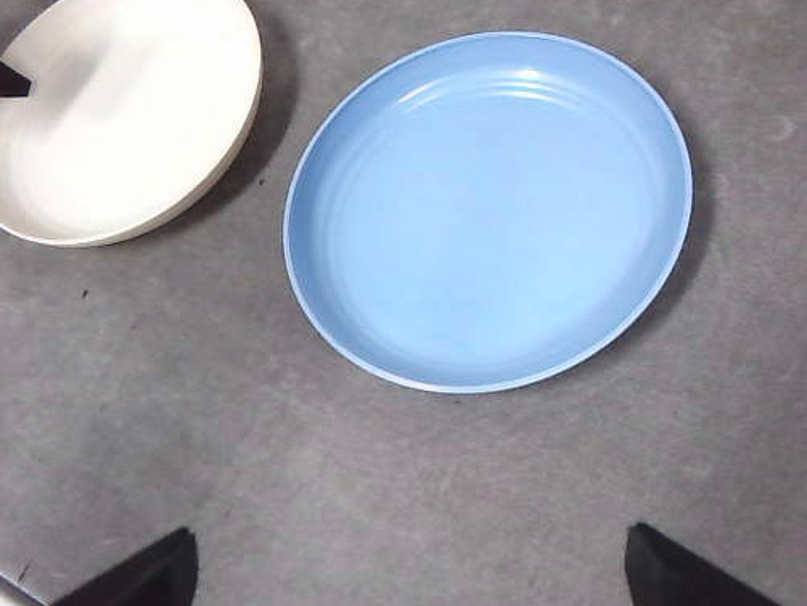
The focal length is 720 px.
> To reach the white plate @ [135, 113] in this image, which way should the blue plate @ [489, 204] go vertically?
Up.
> If the robot moves its gripper to the left, does the gripper head toward the blue plate @ [489, 204]?
No.
> Judging by the picture, is the gripper right of the white plate @ [135, 113] or left of it?
Right.
